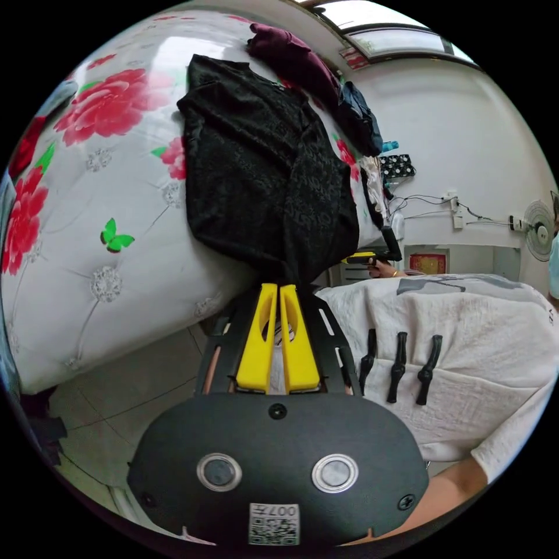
From the camera, how far is point (410, 212)? Answer: Around 45.9 inches
Give me the depth of point (377, 170). Answer: Around 26.6 inches
How much distance separates the camera from point (404, 204)? Answer: Around 46.1 inches
